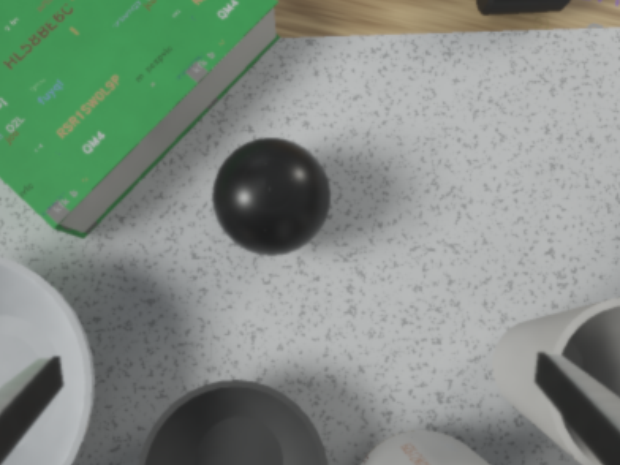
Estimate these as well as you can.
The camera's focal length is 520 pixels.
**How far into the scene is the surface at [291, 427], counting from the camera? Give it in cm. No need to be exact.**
25

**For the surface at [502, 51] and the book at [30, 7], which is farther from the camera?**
surface at [502, 51]

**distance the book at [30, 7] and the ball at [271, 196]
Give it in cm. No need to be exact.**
16

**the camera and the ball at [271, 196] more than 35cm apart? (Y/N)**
N

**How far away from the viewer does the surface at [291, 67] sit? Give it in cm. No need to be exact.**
29

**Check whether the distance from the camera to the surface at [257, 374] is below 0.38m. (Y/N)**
Y

